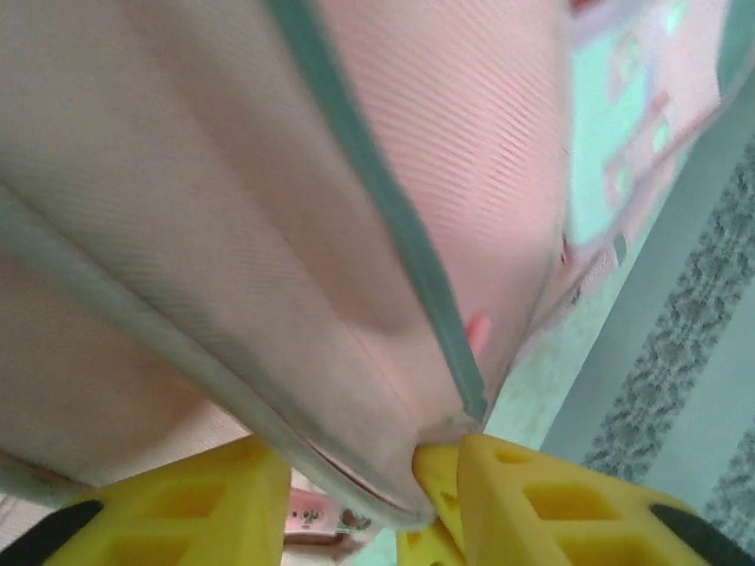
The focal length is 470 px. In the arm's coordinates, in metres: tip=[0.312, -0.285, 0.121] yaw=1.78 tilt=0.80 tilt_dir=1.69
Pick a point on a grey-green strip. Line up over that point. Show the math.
Grey-green strip: pixel (297, 22)
Where the gripper would land: (332, 422)
Error right in the image ≈ 0.013 m (as if seen from straight overhead; perspective puts the point's pixel left of the landing spot)
Error up in the image ≈ 0.077 m
Image right, in the arm's axes = (cos(yaw), sin(yaw)) = (cos(1.78), sin(1.78)) = (-0.208, 0.978)
Image up, in the arm's axes = (-sin(yaw), cos(yaw)) = (-0.978, -0.208)
Move = error right × image right + error up × image up = 0.013 × (-0.208, 0.978) + 0.077 × (-0.978, -0.208) = (-0.078, -0.003) m
Target = tip + move = (0.312, -0.285) + (-0.078, -0.003) = (0.234, -0.288) m
Distance to move = √((-0.078)² + (-0.003)²) = 0.078 m
Lined up already (within 0.02 m)? 0.078 ≥ 0.02, so no
